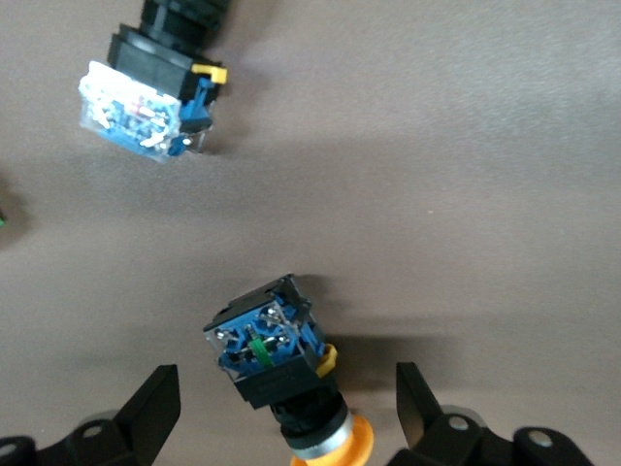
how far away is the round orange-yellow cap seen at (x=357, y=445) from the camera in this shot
6.0 in.
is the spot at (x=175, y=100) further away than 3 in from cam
Yes.
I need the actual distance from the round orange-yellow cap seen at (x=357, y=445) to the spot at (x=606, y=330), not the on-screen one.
4.3 in.
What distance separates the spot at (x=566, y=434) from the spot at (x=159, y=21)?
8.9 in.
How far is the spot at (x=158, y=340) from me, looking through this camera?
7.2 in.
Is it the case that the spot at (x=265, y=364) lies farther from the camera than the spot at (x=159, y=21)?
Yes.
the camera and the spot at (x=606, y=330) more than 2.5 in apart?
Yes.
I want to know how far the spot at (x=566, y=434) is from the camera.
6.4 in.
